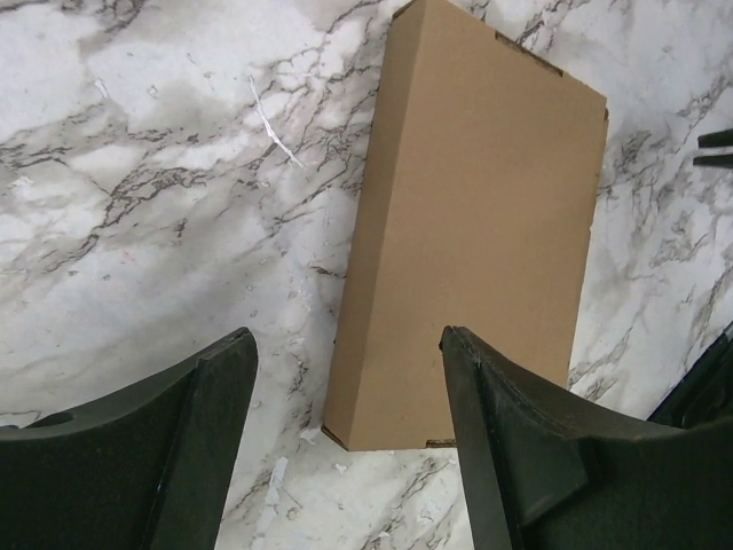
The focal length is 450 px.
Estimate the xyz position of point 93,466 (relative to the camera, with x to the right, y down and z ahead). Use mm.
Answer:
(-38, 25, 60)

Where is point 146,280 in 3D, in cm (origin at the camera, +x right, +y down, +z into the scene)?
(-8.8, 0.0, 17.5)

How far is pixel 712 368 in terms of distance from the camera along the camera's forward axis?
398 mm

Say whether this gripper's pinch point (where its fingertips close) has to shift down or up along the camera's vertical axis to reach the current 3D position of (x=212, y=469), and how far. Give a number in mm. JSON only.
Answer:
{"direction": "down", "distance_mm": 26}

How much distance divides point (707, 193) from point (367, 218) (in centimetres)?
34.4

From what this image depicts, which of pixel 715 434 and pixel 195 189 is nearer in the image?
pixel 715 434

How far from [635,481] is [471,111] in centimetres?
18.8

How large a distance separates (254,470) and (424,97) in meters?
0.18

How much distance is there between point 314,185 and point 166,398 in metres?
0.14

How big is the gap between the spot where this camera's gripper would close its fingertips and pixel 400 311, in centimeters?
5.1

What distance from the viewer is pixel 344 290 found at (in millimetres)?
216

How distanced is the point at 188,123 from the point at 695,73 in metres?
0.40

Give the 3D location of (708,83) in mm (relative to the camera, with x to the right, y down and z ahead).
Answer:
(281, -165, 370)

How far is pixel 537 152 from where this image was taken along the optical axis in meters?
0.23

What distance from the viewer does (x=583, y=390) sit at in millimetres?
316

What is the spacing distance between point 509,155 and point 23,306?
213 millimetres

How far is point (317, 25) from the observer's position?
0.20 m

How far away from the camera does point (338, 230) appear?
21.4 centimetres

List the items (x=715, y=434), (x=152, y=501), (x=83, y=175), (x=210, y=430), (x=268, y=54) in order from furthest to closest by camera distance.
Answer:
(x=268, y=54)
(x=83, y=175)
(x=210, y=430)
(x=152, y=501)
(x=715, y=434)

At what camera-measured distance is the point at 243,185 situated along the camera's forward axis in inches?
7.50

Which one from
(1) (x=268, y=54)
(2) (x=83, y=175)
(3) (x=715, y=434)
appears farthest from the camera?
(1) (x=268, y=54)

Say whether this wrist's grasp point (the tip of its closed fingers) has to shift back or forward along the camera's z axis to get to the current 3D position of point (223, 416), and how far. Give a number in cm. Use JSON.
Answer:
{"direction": "back", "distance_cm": 3.7}

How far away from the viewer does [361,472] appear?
22.9cm

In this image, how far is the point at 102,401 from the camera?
0.09m

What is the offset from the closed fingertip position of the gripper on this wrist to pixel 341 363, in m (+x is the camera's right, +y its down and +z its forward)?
(-0.006, 0.020, 0.057)

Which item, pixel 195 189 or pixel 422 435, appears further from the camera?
pixel 422 435

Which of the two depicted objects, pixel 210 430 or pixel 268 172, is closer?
pixel 210 430
